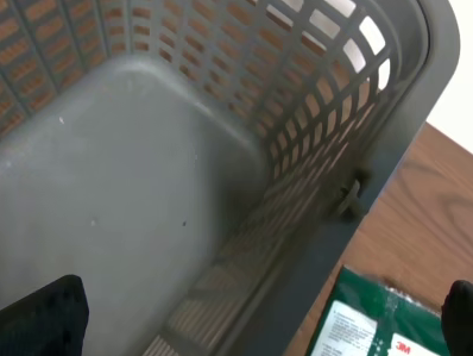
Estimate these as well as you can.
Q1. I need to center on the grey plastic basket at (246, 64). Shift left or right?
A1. left

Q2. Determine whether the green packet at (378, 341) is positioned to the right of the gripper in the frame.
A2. yes

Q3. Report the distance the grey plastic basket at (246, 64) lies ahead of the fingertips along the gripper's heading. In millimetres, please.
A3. 310 millimetres

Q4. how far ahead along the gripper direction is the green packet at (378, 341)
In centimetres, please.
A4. 21 centimetres

